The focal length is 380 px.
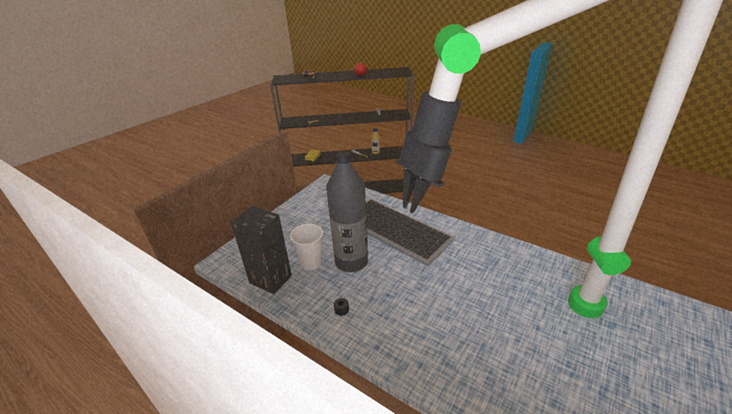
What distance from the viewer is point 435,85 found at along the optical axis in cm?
56.5

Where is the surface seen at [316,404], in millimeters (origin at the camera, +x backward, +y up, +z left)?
(-294, -152, 38)

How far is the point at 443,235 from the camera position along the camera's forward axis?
1048 mm

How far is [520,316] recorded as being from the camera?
33.14 inches

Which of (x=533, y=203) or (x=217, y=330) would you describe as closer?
(x=217, y=330)

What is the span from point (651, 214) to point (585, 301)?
2030 millimetres

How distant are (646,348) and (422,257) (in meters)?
0.493

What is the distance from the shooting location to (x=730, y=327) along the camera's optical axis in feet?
2.624

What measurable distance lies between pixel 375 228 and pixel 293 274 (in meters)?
0.261

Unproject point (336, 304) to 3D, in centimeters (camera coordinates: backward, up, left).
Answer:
(-85.7, -21.7, 6.6)

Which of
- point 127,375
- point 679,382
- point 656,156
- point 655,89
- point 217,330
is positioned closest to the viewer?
point 217,330

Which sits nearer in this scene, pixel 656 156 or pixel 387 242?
pixel 656 156

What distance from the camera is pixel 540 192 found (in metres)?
2.612

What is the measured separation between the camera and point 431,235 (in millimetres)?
1048

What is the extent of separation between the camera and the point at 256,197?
4.448 ft

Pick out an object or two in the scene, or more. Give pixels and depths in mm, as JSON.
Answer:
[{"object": "gear", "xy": [341, 306], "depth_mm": 851}, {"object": "keyboard", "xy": [406, 233], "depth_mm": 1058}, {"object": "bottle", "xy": [348, 216], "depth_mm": 864}, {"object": "box", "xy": [262, 248], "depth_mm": 833}]

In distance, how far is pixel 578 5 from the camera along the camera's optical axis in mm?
493

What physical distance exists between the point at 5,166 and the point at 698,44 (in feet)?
3.335
